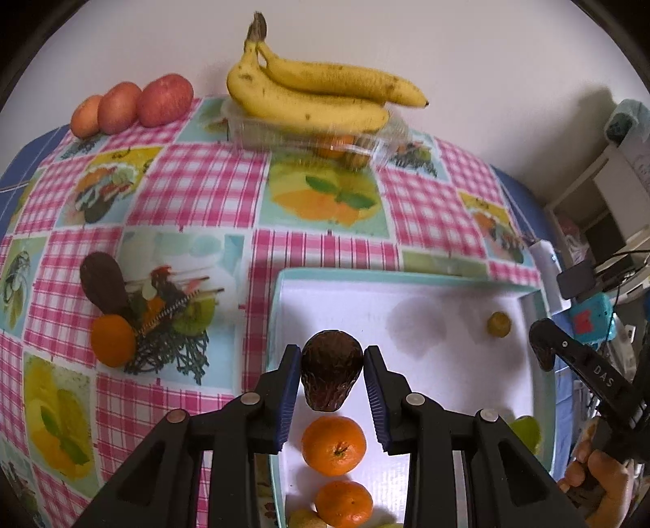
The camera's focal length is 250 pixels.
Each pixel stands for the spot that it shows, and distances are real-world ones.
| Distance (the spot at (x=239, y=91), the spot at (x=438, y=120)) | 32 cm |
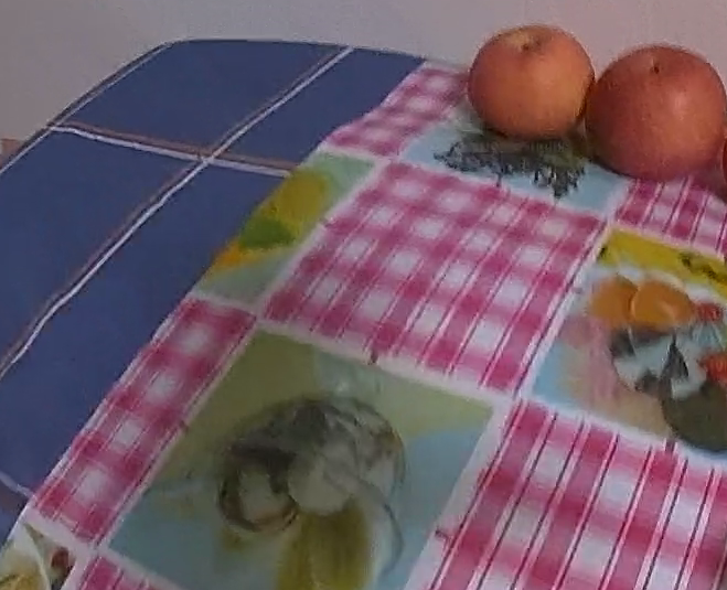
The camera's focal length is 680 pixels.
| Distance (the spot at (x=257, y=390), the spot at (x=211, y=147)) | 21 cm |
